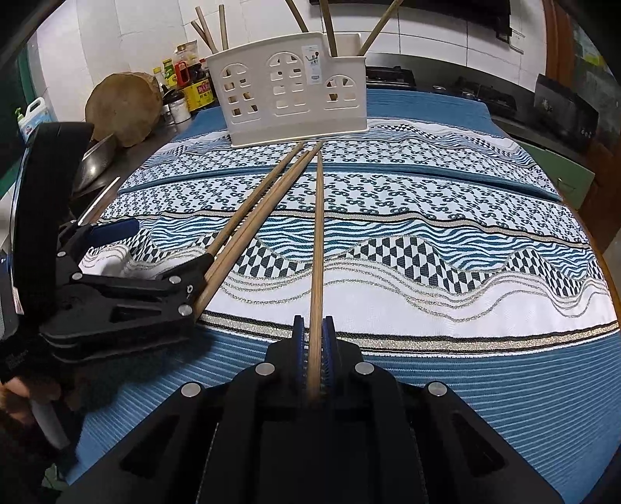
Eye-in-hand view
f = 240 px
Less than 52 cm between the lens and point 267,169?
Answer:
yes
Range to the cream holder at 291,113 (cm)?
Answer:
Its depth is about 25.4 cm.
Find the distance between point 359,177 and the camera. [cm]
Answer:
Its depth is about 21.3 cm.
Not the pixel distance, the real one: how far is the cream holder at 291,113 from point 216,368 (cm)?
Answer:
It's about 28.3 cm.
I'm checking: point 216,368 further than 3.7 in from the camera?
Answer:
yes
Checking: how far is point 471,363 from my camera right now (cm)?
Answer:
About 10.1 cm from the camera.
